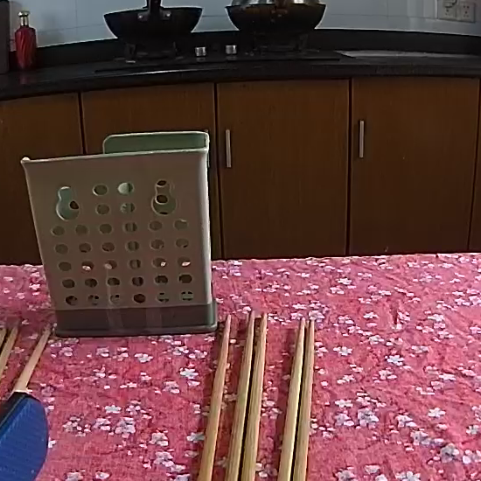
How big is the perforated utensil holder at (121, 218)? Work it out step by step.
Physical span ≈ 15.7 cm
Edge pixels: (114, 135), (123, 333)
Span in the image = sqrt((123 - 114)^2 + (333 - 135)^2) = 198 px
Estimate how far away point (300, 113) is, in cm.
151.1
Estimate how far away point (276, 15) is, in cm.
158.2
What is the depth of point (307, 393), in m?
0.338
